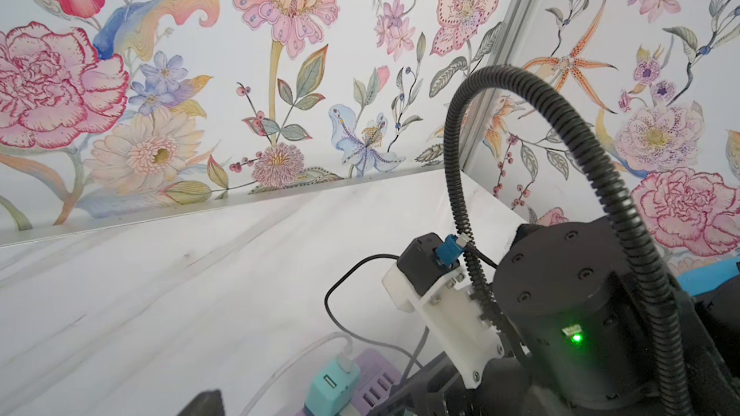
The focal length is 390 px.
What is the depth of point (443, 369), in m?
0.25
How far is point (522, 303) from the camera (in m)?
0.17
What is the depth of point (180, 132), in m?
0.52
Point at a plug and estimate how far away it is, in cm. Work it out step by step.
Pixel: (336, 381)
Endpoints: (317, 374), (347, 403)
Apparent size = sqrt((347 - 317)^2 + (403 - 374)^2) = 42 px
Physical size ≈ 3.4 cm
Depth = focal length * physical size / apparent size = 390 * 3.4 / 42 = 31.6 cm
